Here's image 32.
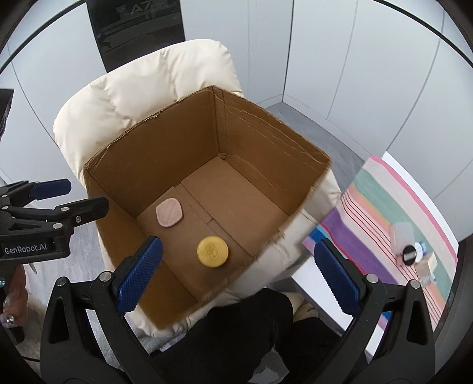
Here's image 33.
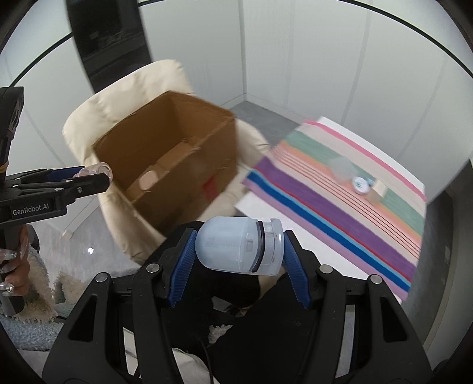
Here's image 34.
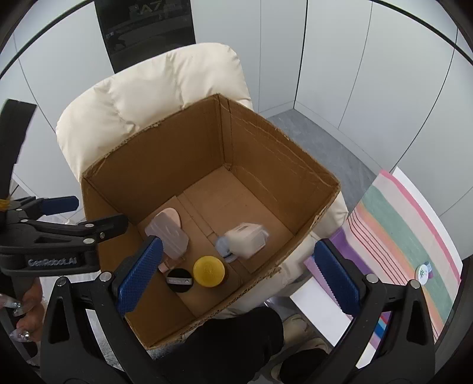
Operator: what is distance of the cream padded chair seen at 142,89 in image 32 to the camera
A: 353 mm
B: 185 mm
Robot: A: 353 mm
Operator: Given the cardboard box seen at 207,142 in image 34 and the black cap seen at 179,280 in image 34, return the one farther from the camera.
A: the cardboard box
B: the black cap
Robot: A: the cardboard box
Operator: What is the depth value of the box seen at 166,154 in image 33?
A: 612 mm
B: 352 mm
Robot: A: 612 mm
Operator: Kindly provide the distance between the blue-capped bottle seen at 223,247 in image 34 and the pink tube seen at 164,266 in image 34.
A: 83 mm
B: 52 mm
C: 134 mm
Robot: C: 134 mm
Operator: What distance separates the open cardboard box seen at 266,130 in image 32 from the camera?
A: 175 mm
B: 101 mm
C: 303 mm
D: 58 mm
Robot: C: 303 mm
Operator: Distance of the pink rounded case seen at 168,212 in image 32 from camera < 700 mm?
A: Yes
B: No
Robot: A: Yes
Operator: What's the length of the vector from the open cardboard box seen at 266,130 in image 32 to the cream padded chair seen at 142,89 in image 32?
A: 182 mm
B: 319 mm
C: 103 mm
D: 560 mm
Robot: B: 319 mm
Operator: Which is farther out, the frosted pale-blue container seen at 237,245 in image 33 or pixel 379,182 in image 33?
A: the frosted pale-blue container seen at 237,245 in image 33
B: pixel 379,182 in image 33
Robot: B: pixel 379,182 in image 33
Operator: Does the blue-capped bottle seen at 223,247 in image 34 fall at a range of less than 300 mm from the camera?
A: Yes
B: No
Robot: B: No
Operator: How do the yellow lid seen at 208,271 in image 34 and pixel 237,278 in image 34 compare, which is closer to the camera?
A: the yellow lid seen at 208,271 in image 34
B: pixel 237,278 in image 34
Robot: A: the yellow lid seen at 208,271 in image 34
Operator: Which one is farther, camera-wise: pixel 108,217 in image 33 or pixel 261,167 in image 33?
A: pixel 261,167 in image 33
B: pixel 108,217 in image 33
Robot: A: pixel 261,167 in image 33
